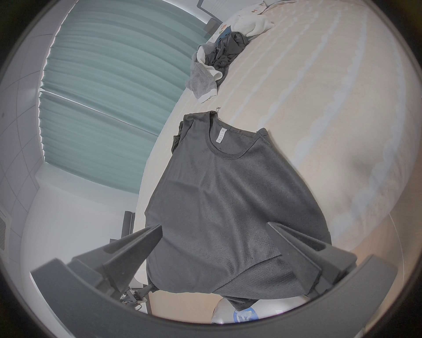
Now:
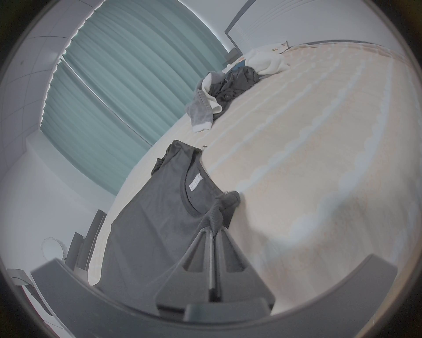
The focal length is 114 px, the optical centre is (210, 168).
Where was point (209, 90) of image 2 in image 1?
[205, 61]
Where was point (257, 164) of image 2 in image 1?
[271, 102]
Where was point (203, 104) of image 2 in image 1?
[204, 75]
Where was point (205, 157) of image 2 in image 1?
[221, 115]
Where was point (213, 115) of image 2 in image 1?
[216, 81]
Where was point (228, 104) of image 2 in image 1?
[226, 69]
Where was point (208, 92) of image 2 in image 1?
[205, 62]
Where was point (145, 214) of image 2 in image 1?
[179, 182]
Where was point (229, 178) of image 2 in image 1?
[251, 120]
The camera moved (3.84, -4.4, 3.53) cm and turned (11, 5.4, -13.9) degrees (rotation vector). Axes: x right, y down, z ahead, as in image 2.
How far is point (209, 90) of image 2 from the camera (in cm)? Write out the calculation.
Match in image 1: (205, 61)
Lens distortion: too large to triangulate
Depth by eye ≈ 34.8 cm
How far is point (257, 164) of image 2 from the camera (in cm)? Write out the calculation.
Match in image 1: (271, 102)
Lens distortion: too large to triangulate
Depth by eye ≈ 14.1 cm
